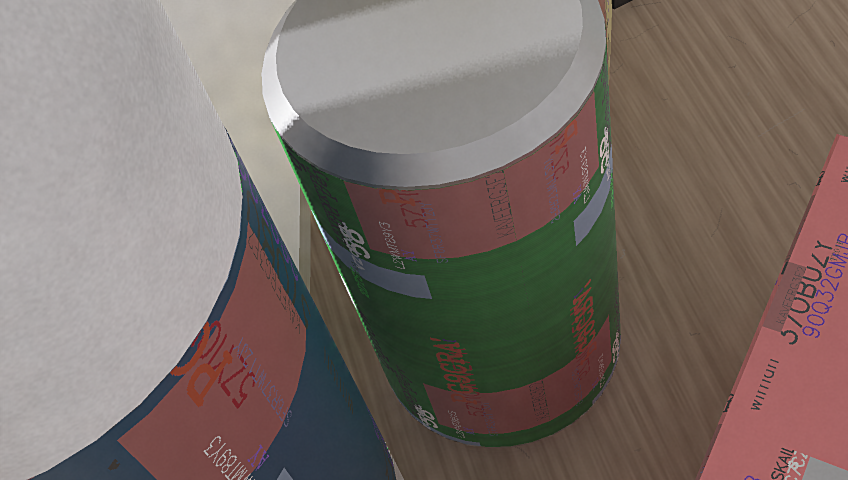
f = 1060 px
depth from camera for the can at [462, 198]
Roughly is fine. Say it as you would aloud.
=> Nineteen centimetres
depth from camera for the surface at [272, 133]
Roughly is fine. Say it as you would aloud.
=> Thirty-four centimetres
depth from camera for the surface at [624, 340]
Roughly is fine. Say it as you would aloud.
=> Twenty-nine centimetres
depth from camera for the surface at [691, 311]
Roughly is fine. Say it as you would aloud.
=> Twenty-nine centimetres
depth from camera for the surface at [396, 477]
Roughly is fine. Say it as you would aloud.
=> Twenty-four centimetres
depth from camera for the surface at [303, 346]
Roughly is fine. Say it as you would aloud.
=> Seventeen centimetres
